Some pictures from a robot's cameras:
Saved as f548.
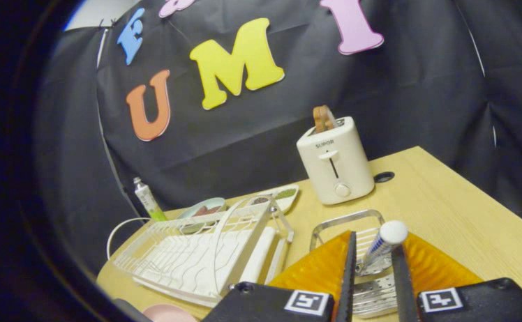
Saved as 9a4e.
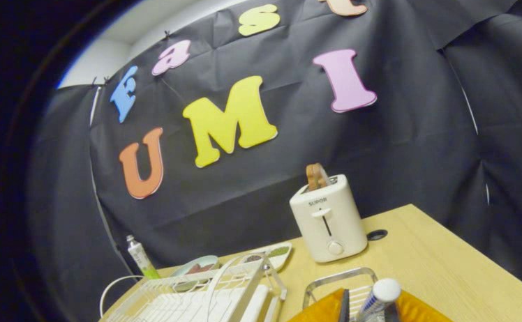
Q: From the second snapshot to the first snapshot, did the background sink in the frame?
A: no
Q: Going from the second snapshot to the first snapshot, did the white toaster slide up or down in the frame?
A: up
